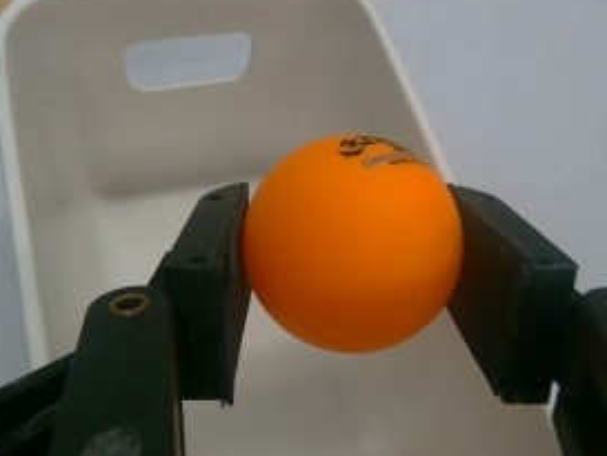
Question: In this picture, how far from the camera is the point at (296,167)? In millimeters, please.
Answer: 74 millimetres.

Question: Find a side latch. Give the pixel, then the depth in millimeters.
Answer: The camera can't see the side latch from here.

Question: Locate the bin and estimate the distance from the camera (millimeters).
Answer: (74,161), 166 millimetres

